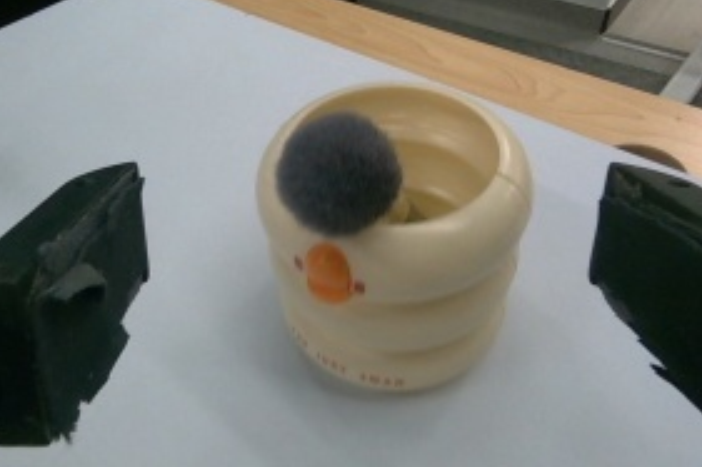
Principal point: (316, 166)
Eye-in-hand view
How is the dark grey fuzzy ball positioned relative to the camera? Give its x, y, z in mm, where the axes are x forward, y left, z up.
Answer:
(147, -6, -1)
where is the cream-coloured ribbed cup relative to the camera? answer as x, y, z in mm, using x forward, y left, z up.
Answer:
(177, -26, -40)
